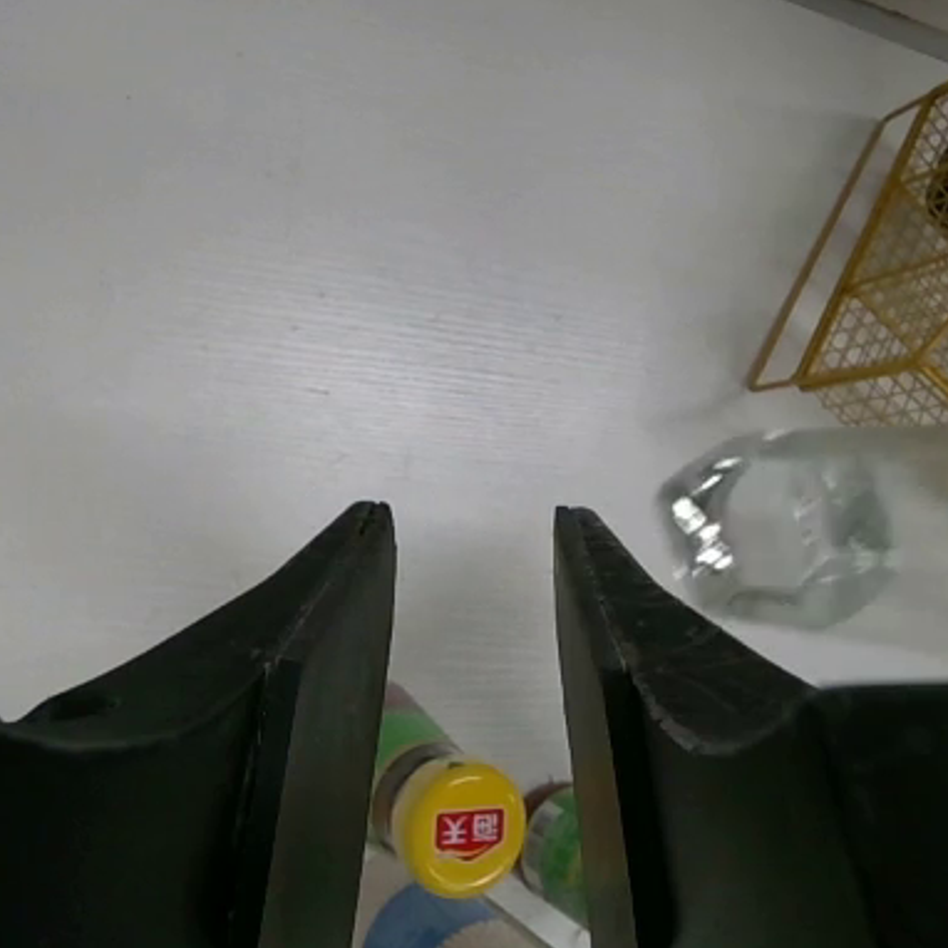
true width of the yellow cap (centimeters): 3.3
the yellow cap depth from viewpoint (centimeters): 23.9
